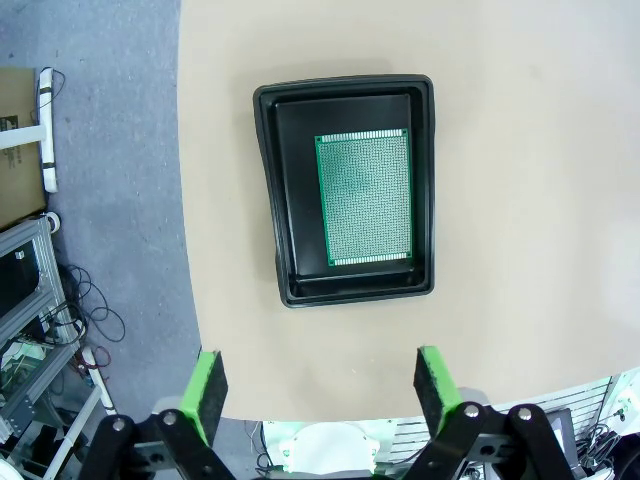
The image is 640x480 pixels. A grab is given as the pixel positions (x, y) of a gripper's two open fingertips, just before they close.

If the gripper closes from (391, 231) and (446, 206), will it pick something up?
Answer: No

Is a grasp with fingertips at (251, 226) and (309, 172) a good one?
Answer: Yes

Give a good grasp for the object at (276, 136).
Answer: [[399, 188], [436, 186]]

